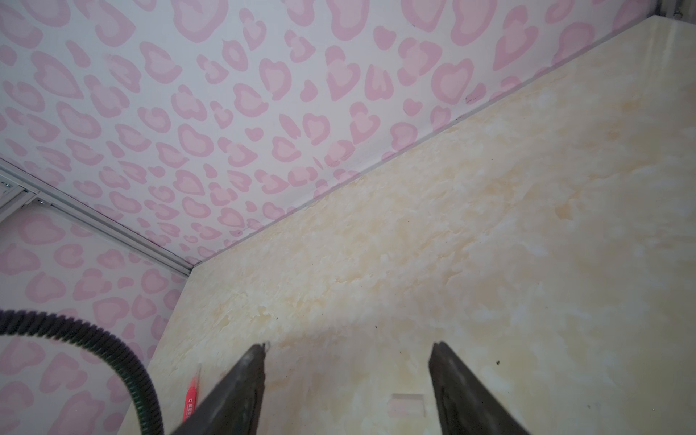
Prompt: depth from camera for point (113,54)
(Unit: m)
Response: 0.420 m

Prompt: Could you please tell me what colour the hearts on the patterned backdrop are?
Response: The hearts are pink.

Prompt: What is the distance between the camera and point (322,252)? (Unit: m)
Response: 0.465 m

Prompt: What's the distance to the spot at (408,403) from the camera position? (Unit: m)
Response: 0.254 m

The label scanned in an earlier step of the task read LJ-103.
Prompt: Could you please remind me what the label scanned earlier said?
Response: The label scanned earlier read LJ-103.

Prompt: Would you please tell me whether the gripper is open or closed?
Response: The gripper is open, with a clear gap between its two fingers.

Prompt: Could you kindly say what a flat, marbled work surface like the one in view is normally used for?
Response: It is normally used for placing things on and working on them.

